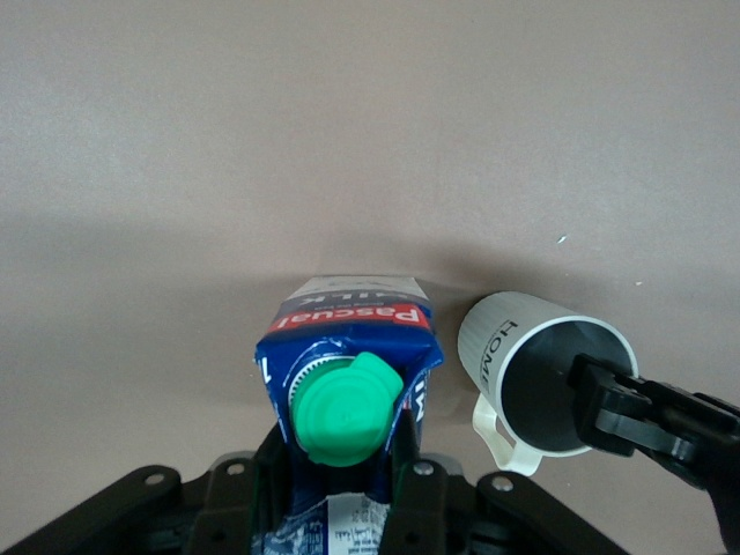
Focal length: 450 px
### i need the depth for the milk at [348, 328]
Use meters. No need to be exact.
0.15 m

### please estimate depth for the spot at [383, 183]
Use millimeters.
307 mm

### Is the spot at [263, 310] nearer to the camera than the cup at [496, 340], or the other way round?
the cup at [496, 340]

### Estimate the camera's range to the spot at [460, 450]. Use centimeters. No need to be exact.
34 cm

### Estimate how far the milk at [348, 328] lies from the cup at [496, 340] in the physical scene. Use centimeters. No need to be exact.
13 cm

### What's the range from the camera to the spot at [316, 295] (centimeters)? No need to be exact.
21 cm

